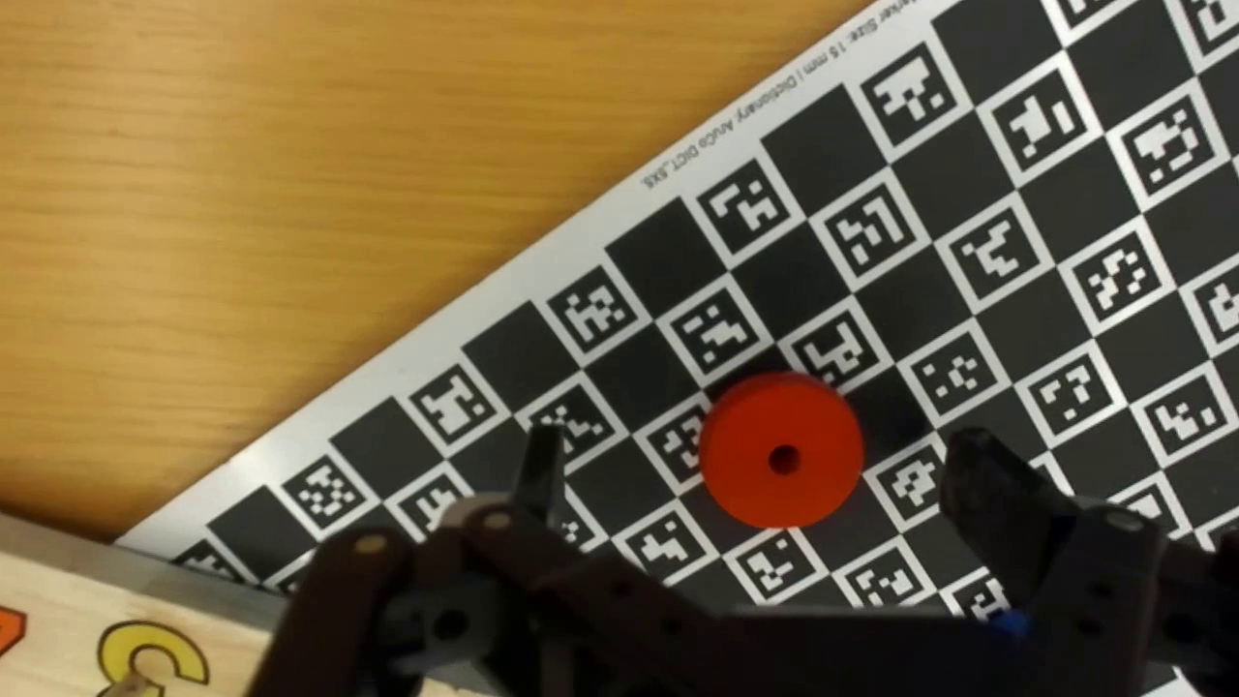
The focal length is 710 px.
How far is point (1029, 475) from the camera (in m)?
0.13
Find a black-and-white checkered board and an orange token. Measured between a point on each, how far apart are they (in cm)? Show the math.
Black-and-white checkered board: at (956, 250), depth ≈ 15.6 cm
Orange token: at (780, 451), depth ≈ 16.3 cm
Offset across the image ≈ 5.8 cm
Depth offset = 16.3 - 15.6 = 0.7 cm
Distance = sqrt(offset across the image^2 + depth offset^2) = sqrt(5.8^2 + 0.7^2) = 5.8 cm
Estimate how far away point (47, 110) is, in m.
0.15
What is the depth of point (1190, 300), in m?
0.16
